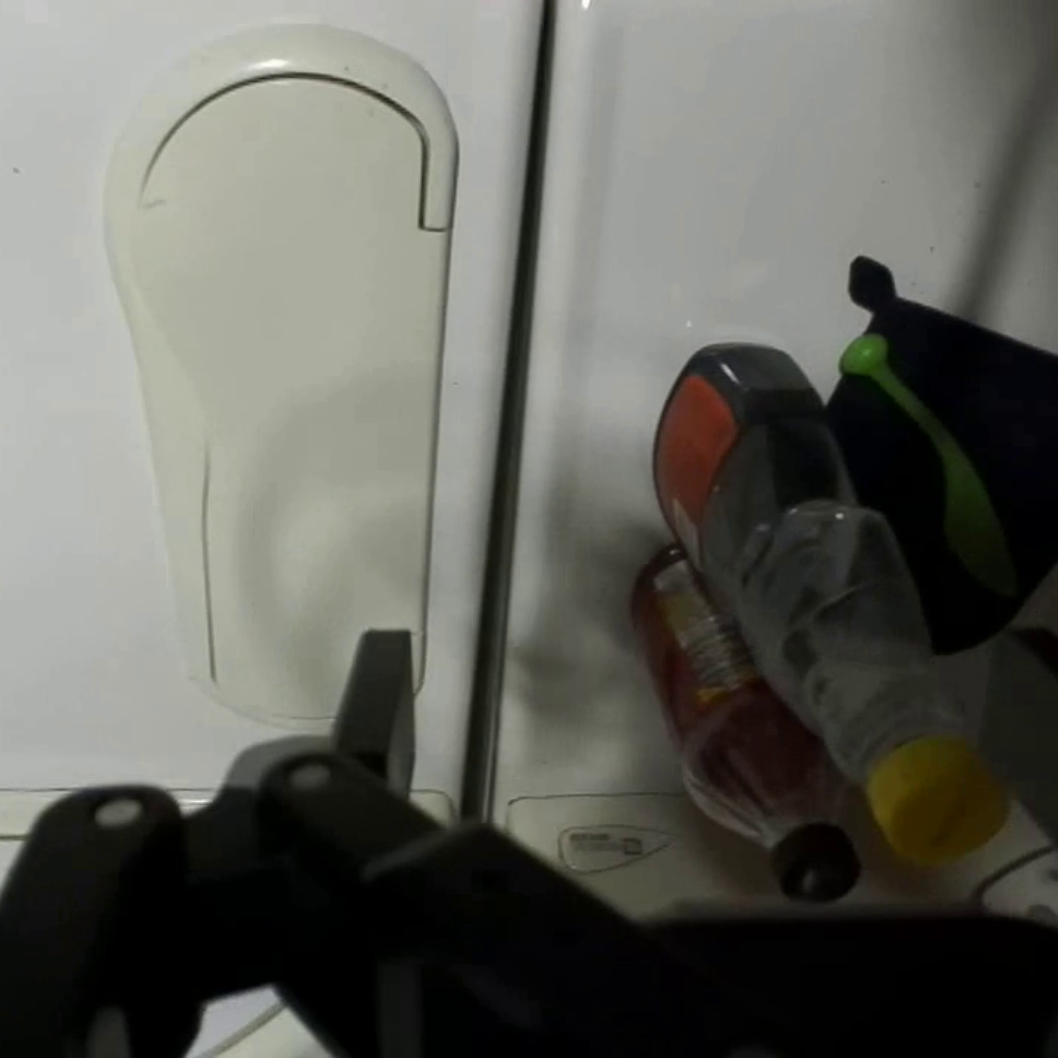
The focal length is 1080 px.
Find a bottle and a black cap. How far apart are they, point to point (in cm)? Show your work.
Bottle: pixel (792, 548), depth: about 37.3 cm
Black cap: pixel (811, 857), depth: about 39.5 cm
Offset in the image plane: about 11.4 cm
Depth offset = 39.5 - 37.3 = 2.2 cm
Distance = sqrt(offset in the image plane^2 + depth offset^2) = sqrt(11.4^2 + 2.2^2) = 11.6 cm
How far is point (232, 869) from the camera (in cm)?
11.0
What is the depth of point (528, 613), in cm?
55.9
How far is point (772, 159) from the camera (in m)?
0.450
